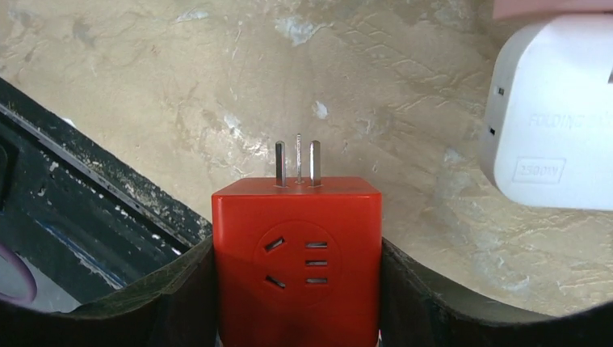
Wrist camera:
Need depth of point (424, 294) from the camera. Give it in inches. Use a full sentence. The camera's distance to point (424, 294) comes out to 3.3 in.
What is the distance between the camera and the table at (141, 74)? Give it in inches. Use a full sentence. From the lens, the table at (141, 74) is about 9.5 in away.
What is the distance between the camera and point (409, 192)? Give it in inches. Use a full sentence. The photo places point (409, 192) at a depth of 7.9 in.
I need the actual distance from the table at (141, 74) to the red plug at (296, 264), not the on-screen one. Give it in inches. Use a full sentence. From the table at (141, 74) to the red plug at (296, 264) it is 7.5 in.
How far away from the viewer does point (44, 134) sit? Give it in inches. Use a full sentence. The camera's distance to point (44, 134) comes out to 11.5 in.
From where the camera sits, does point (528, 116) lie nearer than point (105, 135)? Yes
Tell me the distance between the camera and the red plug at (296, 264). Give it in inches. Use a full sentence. By my estimate, the red plug at (296, 264) is 4.7 in from the camera.
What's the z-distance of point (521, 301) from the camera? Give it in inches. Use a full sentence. The depth of point (521, 301) is 7.6 in.
